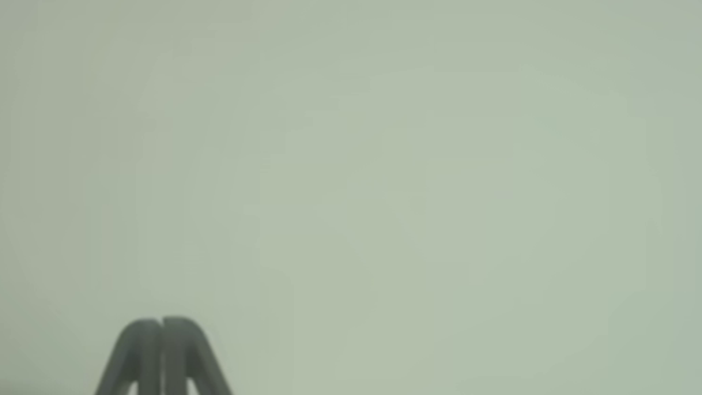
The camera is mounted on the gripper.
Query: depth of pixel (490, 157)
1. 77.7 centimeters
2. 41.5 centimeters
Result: 1
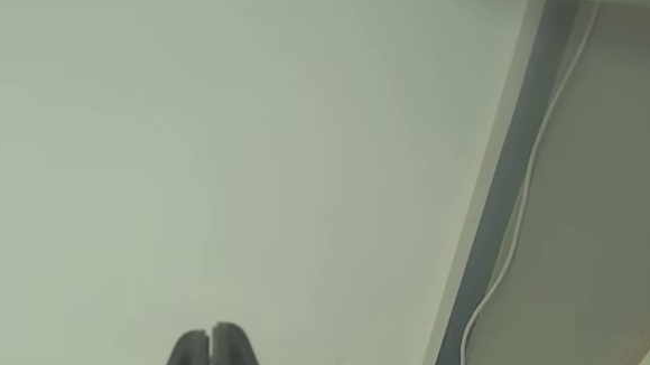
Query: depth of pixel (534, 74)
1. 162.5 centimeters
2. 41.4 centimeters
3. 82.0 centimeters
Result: 3
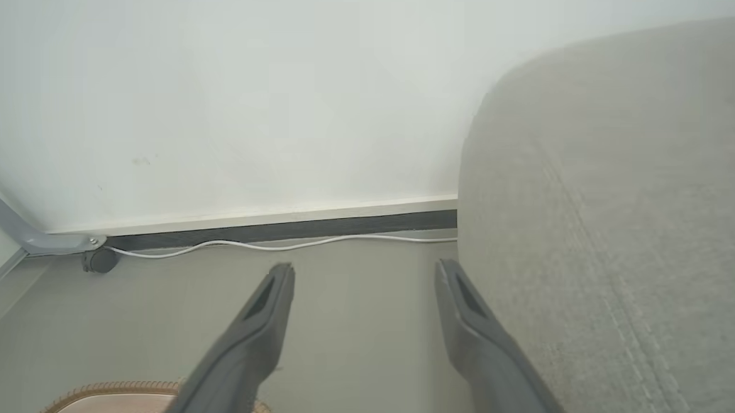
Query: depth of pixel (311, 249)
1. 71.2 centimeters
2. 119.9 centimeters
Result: 1
